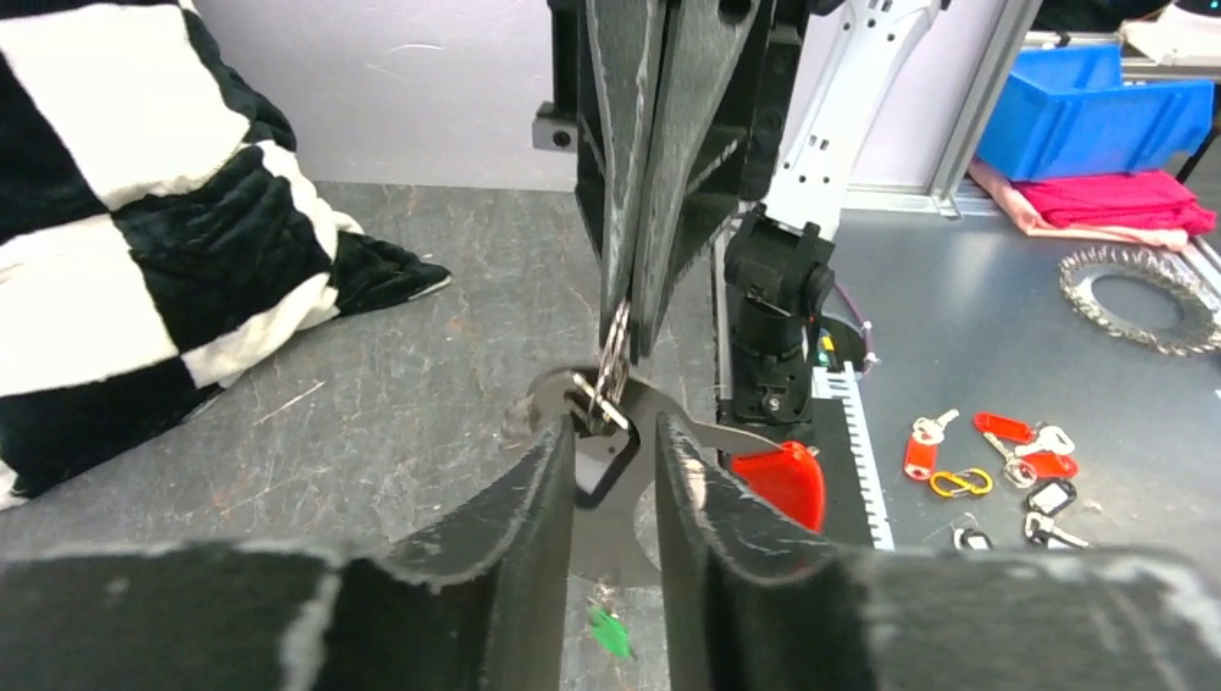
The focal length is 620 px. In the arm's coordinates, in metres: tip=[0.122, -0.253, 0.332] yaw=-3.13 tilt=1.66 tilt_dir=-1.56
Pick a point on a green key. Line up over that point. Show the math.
Green key: pixel (611, 629)
Going straight down, the gripper lands at: (612, 425)
Gap right in the picture ≈ -0.013 m
Gap up in the picture ≈ 0.066 m, after correcting for the viewing angle (in raw pixels, the point is below the landing spot)
Picture right, in the arm's axes = (cos(yaw), sin(yaw)) = (cos(-3.13), sin(-3.13)) = (-1.000, -0.012)
Picture up, in the arm's axes = (-sin(yaw), cos(yaw)) = (0.012, -1.000)
Move = gap right * picture right + gap up * picture up = -0.013 * (-1.000, -0.012) + 0.066 * (0.012, -1.000) = (0.014, -0.066) m
New position = tip + move = (0.122, -0.253) + (0.014, -0.066) = (0.136, -0.319) m
Distance to move = sqrt(0.014^2 + (-0.066)^2) = 0.067 m
Lined up to begin with (within 0.02 m)? 0.067 >= 0.02, so no
